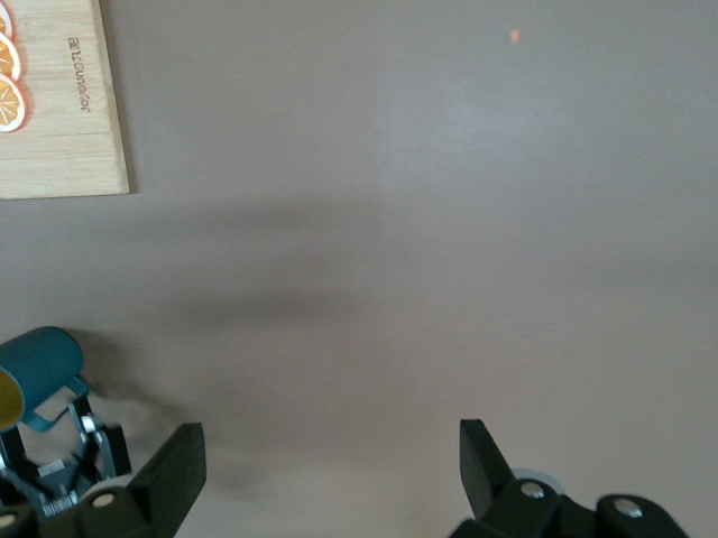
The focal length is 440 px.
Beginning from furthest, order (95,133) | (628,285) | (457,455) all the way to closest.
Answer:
1. (457,455)
2. (628,285)
3. (95,133)

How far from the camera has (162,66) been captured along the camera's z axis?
0.442 metres

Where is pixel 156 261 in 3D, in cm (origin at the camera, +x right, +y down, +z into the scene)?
(-23.3, -1.0, 49.0)

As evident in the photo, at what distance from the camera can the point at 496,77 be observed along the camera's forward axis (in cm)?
43.5

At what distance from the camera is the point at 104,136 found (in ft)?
1.448

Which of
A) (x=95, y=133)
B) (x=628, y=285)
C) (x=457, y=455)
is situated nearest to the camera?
(x=95, y=133)

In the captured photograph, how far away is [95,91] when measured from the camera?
1.410 ft

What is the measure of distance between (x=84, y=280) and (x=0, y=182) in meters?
0.130

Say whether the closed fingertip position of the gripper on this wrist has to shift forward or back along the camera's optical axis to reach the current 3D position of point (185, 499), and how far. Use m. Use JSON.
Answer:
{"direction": "back", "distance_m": 0.032}

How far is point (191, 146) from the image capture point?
1.507ft

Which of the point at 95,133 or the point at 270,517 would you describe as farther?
the point at 270,517

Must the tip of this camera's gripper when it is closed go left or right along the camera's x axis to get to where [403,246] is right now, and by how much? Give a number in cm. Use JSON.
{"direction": "right", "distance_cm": 5.6}

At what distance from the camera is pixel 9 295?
0.505 m

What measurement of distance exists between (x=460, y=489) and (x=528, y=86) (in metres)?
0.479

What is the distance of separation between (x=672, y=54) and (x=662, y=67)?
0.047ft

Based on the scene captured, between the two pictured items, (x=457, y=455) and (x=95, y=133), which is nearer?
(x=95, y=133)

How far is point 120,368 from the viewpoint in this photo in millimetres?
523

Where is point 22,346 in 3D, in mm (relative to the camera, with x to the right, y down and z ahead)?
(-358, 81, 454)

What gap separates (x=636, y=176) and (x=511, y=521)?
0.468m

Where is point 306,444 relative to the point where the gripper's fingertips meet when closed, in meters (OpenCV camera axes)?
(-0.058, 0.157, 0.376)

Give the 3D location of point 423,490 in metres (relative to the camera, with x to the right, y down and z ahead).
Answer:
(0.079, 0.280, 0.550)

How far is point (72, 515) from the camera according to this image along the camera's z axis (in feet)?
0.332

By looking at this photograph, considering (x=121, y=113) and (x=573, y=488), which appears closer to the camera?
(x=121, y=113)

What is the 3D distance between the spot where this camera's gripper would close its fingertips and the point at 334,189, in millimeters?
336

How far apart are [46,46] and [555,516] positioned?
1.809 ft

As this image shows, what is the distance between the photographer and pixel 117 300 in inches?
19.81

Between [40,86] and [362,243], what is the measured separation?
360 millimetres
